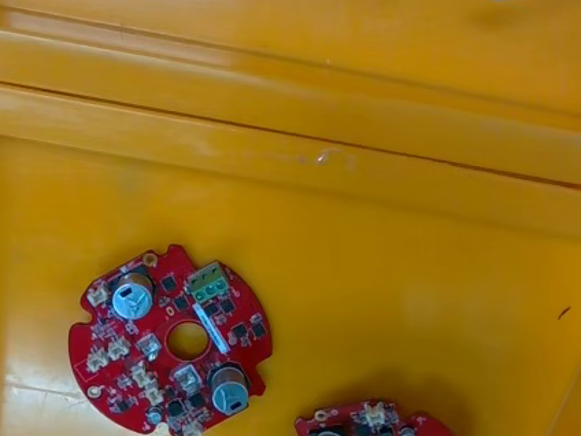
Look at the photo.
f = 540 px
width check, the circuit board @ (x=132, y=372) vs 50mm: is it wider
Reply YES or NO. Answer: YES
